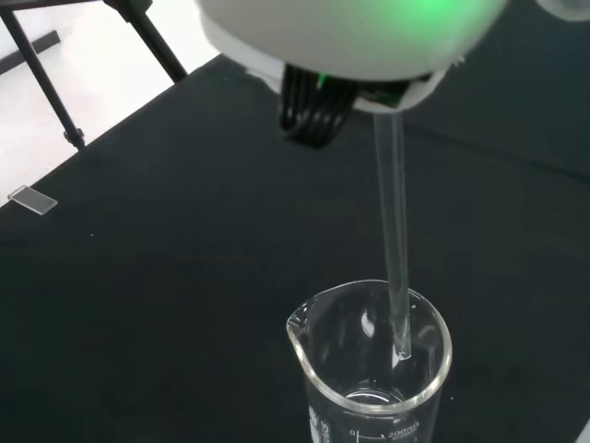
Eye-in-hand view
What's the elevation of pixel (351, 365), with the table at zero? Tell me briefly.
Its height is 4.7 cm.
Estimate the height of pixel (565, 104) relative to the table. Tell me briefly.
It's 0.0 cm up.
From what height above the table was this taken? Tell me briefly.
The camera is at 30.5 cm.
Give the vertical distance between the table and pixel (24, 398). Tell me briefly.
Its height is 0.0 cm.
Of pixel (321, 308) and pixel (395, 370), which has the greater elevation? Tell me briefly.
It's pixel (321, 308).
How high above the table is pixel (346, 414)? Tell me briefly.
Its height is 8.5 cm.
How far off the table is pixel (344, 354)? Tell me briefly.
Its height is 5.7 cm.
